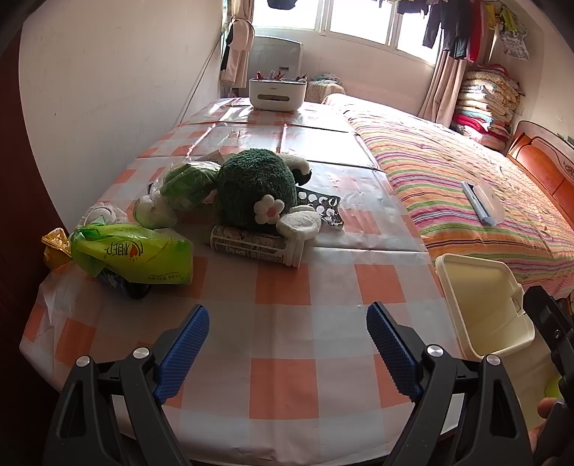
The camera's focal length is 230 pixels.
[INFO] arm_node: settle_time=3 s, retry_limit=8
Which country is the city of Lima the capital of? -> Lima is the capital of Peru.
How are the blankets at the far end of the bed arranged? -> Folded in a stack
Along the viewing direction, how far away is the spot @ (254, 246) (centimeters)? -> It's 24.0 centimeters away.
Estimate the true distance between the dotted foil packet @ (325, 208) and the checked tablecloth @ (281, 326). In centimeters, please. -> Looks like 18.2 centimeters.
depth from camera for the green plush toy @ (254, 188)
In centimeters, please. -> I'd say 22.2 centimeters.
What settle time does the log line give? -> The log line gives a settle time of 3 s.
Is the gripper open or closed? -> The gripper is open.
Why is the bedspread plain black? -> The bedspread isn't plain black; it has colourful stripes.
